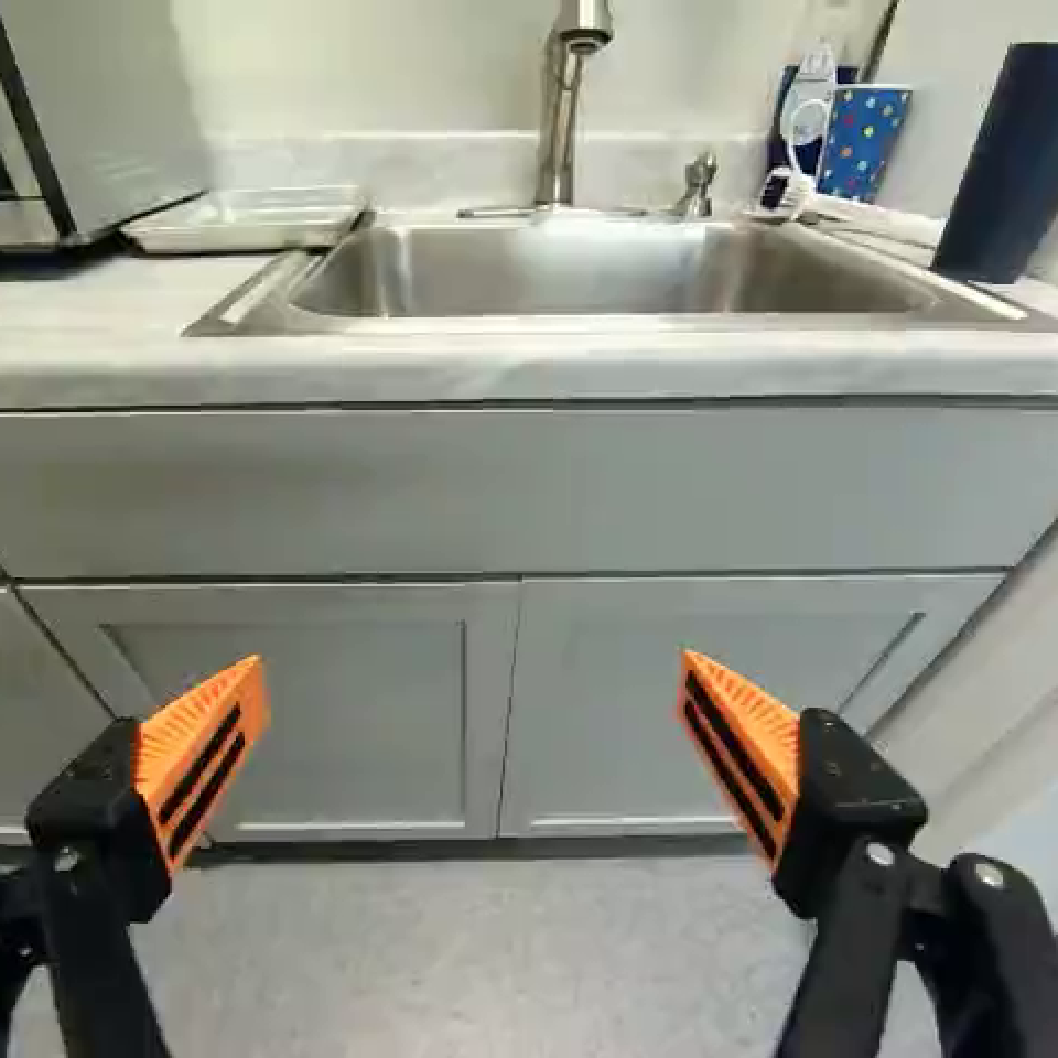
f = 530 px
What is the distance between the camera and the smaller blue patterned cup seen at column 867, row 115?
60.2 cm
How wide is the smaller blue patterned cup seen at column 867, row 115 from the gripper's point of view?
8.1 cm
Taking depth into account, what's the distance between the faucet seen at column 583, row 31 and the tall dark blue cup seen at column 1048, row 137?
38.2 cm
